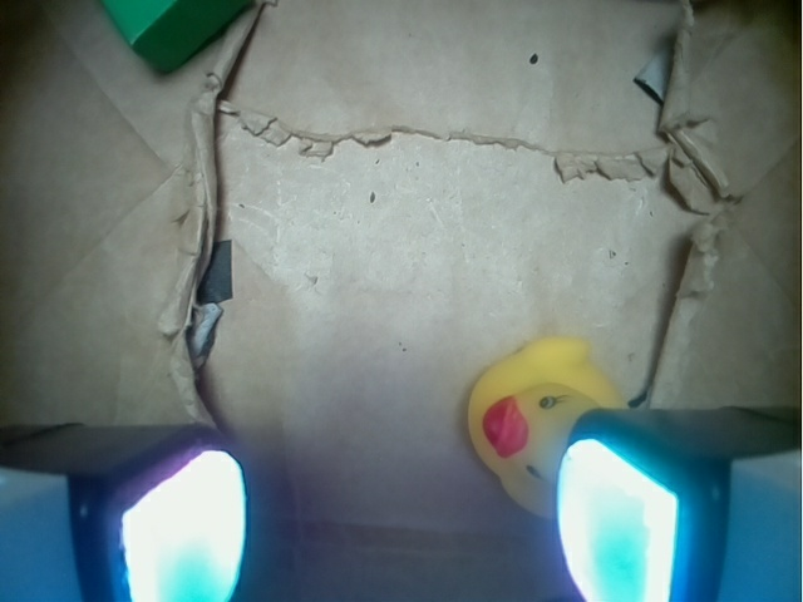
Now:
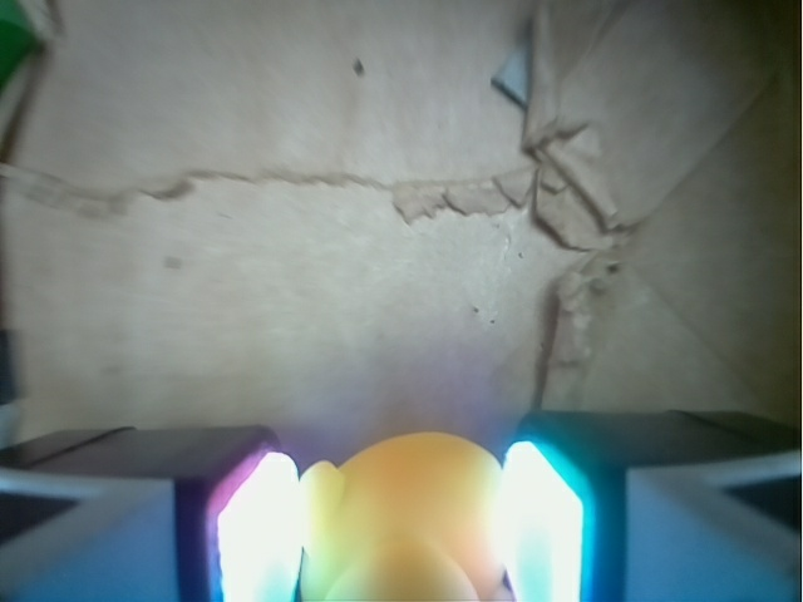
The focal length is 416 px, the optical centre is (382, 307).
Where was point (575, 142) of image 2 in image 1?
[697, 130]
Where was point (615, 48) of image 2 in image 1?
[726, 65]
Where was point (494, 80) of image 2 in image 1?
[636, 79]
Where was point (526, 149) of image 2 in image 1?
[659, 133]
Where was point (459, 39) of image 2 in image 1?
[611, 45]
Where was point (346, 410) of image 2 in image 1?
[506, 325]
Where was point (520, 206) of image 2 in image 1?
[653, 175]
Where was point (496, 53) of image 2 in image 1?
[638, 58]
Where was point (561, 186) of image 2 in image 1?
[688, 162]
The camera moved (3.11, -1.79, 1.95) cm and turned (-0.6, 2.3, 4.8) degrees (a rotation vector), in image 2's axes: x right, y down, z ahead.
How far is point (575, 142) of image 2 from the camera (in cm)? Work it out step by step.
Same point in image 1: (697, 130)
Lens distortion: too large to triangulate
Depth by eye ≈ 7.2 cm
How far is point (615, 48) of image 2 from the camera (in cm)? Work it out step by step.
Same point in image 1: (726, 65)
Lens distortion: too large to triangulate
Depth by eye ≈ 7.1 cm
